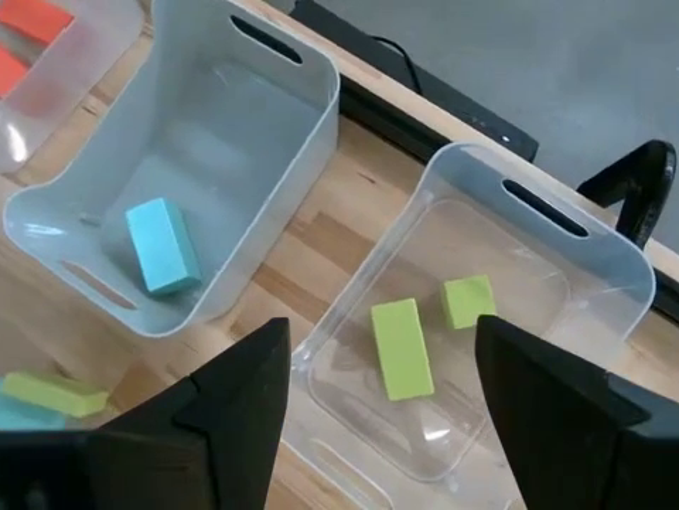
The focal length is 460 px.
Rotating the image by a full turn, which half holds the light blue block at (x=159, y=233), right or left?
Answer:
left
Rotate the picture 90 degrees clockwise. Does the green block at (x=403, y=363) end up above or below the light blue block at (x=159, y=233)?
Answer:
below
